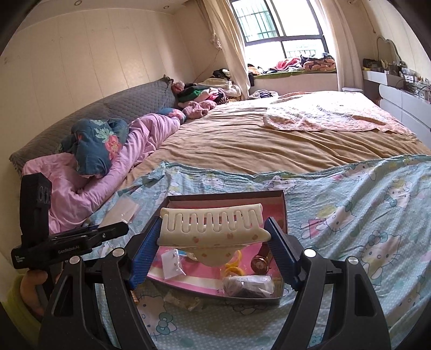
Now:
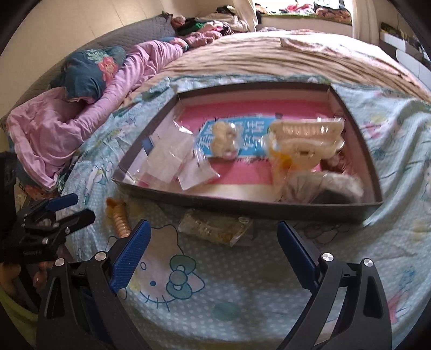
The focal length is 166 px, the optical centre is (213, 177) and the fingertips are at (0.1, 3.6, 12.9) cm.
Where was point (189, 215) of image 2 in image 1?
[170, 293]
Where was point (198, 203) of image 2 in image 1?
[174, 287]
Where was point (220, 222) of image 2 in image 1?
[186, 298]
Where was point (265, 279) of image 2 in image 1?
[208, 329]
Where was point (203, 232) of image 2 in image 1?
[176, 302]
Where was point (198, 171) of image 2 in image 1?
[175, 267]
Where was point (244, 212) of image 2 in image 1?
[198, 295]
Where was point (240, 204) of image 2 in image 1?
[195, 292]
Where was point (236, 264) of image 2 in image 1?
[193, 320]
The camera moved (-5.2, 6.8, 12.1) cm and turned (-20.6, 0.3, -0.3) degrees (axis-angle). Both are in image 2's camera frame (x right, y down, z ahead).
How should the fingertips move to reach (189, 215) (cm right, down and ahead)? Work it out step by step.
In image 1: (170, 293)
Lens distortion: too large to triangulate
Estimated depth ≈ 15.0 cm
Right of the camera = (x - centre x) * depth / focal length = (189 - 213) * 15.0 / 166 = -2.2 cm
Down from the camera = (y - centre y) * depth / focal length = (215 - 177) * 15.0 / 166 = 3.4 cm
From the fingertips = (right, down, depth) - fingertips = (-2.2, 3.4, 15.0) - (0.1, 3.6, 12.9) = (-2.3, -0.2, 2.1) cm
Between the fingers? no
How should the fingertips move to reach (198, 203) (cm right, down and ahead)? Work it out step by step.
In image 1: (174, 287)
Lens distortion: too large to triangulate
Estimated depth ≈ 14.6 cm
Right of the camera = (x - centre x) * depth / focal length = (198 - 213) * 14.6 / 166 = -1.3 cm
Down from the camera = (y - centre y) * depth / focal length = (203 - 177) * 14.6 / 166 = 2.3 cm
From the fingertips = (right, down, depth) - fingertips = (-1.3, 2.3, 14.6) - (0.1, 3.6, 12.9) = (-1.4, -1.3, 1.7) cm
Between the fingers? no
